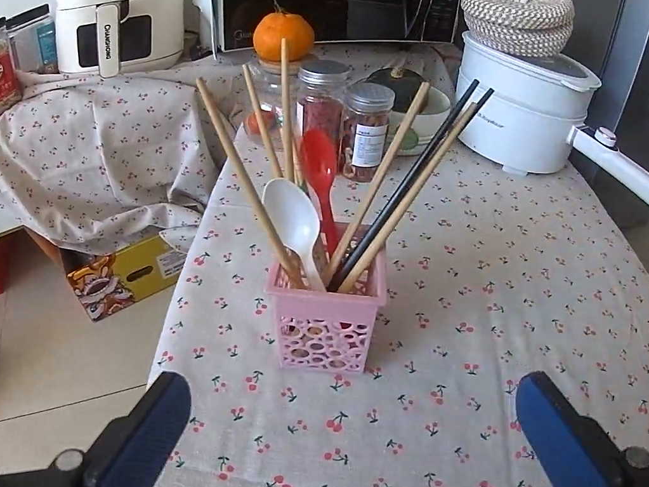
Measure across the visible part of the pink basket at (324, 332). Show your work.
Physical size: about 7.2 cm
Edge pixels: (275, 321), (378, 309)
Apparent size = sqrt((378 - 275)^2 + (321 - 309)^2) = 104 px
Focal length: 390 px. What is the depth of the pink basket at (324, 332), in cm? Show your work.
Distance from the camera = focal length * physical size / apparent size = 390 * 7.2 / 104 = 27.0 cm
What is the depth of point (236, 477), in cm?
24.0
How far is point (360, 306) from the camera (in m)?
0.25
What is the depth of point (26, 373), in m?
0.55
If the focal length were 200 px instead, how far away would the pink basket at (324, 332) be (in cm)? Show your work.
Distance from the camera = focal length * physical size / apparent size = 200 * 7.2 / 104 = 13.8 cm
